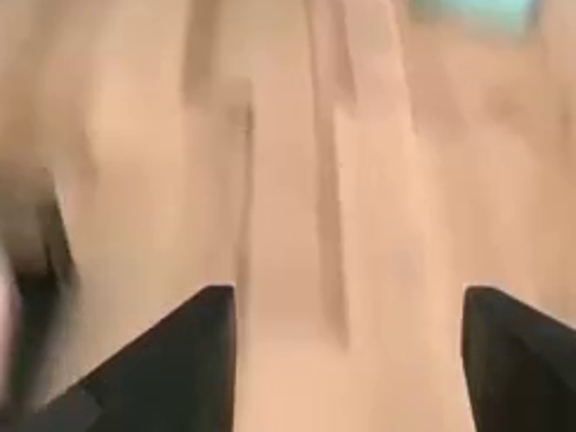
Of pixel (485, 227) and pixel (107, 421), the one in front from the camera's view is pixel (107, 421).
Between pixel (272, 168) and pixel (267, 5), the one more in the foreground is pixel (272, 168).
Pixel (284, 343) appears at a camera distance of 31.5 cm.
